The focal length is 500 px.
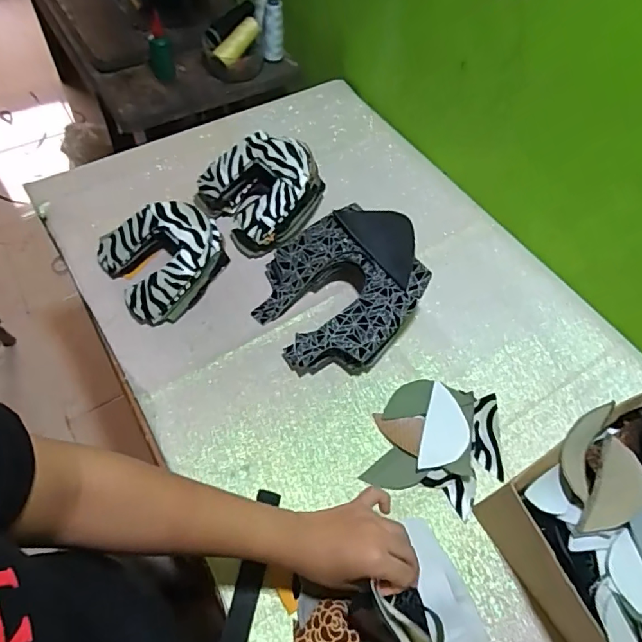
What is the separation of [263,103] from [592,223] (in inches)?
23.31

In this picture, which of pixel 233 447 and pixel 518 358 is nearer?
pixel 233 447

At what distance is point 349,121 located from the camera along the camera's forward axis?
0.89 metres

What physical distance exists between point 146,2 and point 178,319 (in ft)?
2.58

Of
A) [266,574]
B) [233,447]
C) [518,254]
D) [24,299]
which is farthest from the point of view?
[24,299]

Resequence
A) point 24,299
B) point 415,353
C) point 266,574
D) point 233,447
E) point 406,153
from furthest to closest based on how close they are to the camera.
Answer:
point 24,299, point 406,153, point 415,353, point 233,447, point 266,574

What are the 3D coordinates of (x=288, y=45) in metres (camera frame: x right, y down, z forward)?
(-0.068, -0.559, 0.985)

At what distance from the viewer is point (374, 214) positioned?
2.160 feet

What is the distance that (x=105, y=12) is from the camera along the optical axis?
103.0 centimetres

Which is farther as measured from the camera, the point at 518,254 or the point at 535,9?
the point at 518,254

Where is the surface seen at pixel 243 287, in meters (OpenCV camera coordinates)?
(-0.110, -0.048, 0.690)

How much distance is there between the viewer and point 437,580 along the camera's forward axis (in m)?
0.50

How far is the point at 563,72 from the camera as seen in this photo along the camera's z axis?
24.34 inches

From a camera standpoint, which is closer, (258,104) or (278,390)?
(278,390)

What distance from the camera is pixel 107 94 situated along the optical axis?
2.999 feet

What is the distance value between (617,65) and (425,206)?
0.29 m

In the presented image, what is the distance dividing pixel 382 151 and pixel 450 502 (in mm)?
570

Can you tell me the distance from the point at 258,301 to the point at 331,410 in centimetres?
17.8

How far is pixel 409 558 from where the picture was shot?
0.47 m

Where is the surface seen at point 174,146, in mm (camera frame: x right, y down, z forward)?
(-261, -310, 853)

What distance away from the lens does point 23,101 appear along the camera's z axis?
6.760 ft

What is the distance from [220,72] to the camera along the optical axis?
3.138ft

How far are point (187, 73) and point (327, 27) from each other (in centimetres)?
29.1
